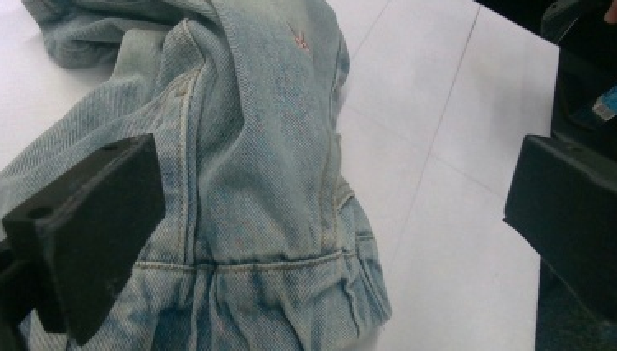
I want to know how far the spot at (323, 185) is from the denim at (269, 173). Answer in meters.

Best guess: 0.028 m.

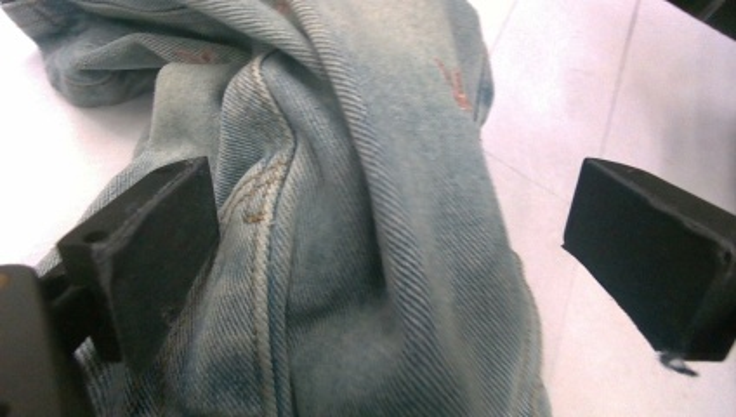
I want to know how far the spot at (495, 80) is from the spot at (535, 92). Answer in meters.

Best guess: 0.029 m.

